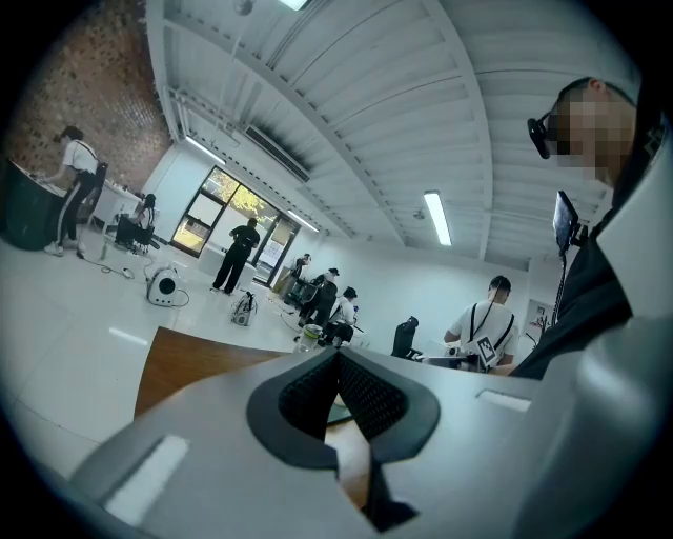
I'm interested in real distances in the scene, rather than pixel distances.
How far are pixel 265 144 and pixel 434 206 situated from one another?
8.987 ft

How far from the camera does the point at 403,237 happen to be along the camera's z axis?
3.473m

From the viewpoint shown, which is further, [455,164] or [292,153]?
[292,153]

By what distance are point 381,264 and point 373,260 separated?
0.273 metres

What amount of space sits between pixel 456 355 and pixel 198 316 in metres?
2.370

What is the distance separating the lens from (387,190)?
2476 millimetres

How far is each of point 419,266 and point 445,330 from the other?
142.2cm

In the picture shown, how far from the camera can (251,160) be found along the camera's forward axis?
3.282 m

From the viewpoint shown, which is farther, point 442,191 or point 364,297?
point 364,297

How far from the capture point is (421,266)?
323.1 centimetres

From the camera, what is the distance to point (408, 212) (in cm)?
272.4

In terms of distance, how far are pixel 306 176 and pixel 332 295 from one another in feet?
7.222

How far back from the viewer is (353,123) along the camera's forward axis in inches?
60.69

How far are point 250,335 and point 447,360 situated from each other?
7.444ft

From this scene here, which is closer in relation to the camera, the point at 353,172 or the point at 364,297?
the point at 353,172

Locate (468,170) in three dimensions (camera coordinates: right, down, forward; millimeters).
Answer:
(1537, -1156, 1346)

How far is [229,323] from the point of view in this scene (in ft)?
6.137

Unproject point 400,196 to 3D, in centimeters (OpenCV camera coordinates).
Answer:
(109.2, -124.9, 246.9)

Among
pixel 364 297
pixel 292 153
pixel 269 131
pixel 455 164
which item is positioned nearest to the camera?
pixel 455 164

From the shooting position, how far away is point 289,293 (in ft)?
16.453

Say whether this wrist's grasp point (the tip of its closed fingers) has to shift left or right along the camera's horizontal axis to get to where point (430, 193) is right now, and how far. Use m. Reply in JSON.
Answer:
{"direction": "right", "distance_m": 1.086}

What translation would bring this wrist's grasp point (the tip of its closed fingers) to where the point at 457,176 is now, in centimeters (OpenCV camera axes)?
(149.9, -120.6, 140.4)

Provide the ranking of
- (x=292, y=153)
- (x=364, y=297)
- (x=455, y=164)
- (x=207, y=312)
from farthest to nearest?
1. (x=364, y=297)
2. (x=292, y=153)
3. (x=207, y=312)
4. (x=455, y=164)

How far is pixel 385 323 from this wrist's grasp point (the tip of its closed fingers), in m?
3.484

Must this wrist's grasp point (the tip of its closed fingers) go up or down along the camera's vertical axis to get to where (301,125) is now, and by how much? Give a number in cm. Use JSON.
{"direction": "up", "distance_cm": 216.4}

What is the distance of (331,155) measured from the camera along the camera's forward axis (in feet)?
7.351

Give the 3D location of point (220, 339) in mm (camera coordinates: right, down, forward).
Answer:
(-1280, 777, 1441)
